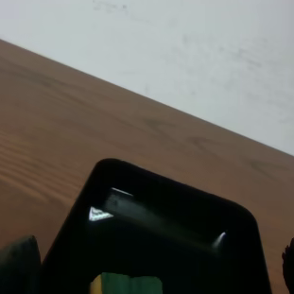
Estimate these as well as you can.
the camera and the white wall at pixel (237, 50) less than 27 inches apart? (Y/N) Y
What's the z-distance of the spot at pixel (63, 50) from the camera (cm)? approximately 58.4 centimetres
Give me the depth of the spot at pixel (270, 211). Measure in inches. approximately 16.9 inches
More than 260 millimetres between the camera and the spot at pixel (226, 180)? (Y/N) Y
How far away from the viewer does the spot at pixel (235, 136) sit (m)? approximately 0.592 metres
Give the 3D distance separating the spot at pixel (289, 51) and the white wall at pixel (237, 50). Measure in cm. approximately 9.0 centimetres
